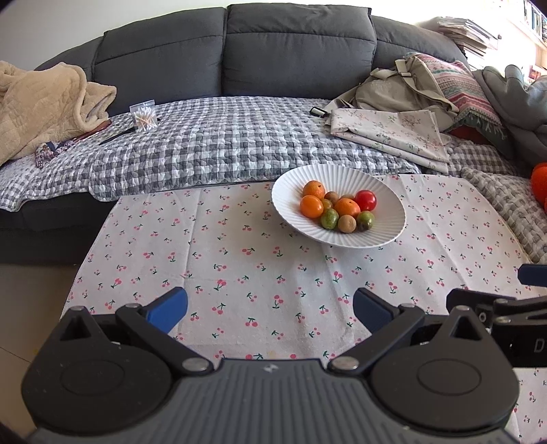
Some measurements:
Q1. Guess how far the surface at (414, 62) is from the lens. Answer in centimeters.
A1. 63.7 centimeters

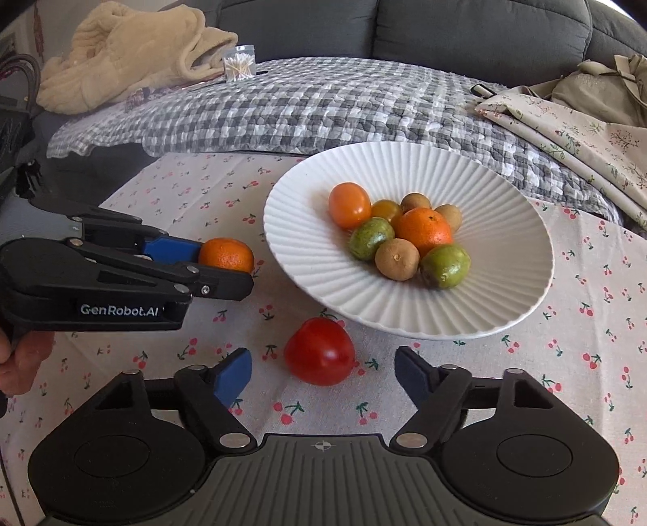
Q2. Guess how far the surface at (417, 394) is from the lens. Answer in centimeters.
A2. 9.9 centimeters

